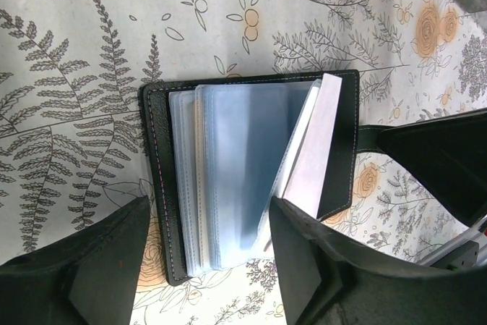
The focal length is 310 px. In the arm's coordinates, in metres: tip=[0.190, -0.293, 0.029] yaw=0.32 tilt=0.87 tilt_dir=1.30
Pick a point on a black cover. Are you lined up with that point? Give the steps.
Black cover: pixel (336, 199)
Going straight down, the gripper lands at: (206, 203)
Gap right in the picture ≈ 0.118 m
Gap up in the picture ≈ -0.019 m
Picture right, in the arm's axes = (cos(yaw), sin(yaw)) = (cos(0.32), sin(0.32)) = (0.949, 0.315)
Picture up, in the arm's axes = (-sin(yaw), cos(yaw)) = (-0.315, 0.949)
Move = gap right * picture right + gap up * picture up = 0.118 * (0.949, 0.315) + (-0.019) * (-0.315, 0.949) = (0.118, 0.019) m
Goal = tip + move = (0.190, -0.293) + (0.118, 0.019) = (0.308, -0.274) m
Length of the move = sqrt(0.118^2 + 0.019^2) = 0.120 m
Lined up (within 0.02 m)? 0.120 >= 0.02, so no
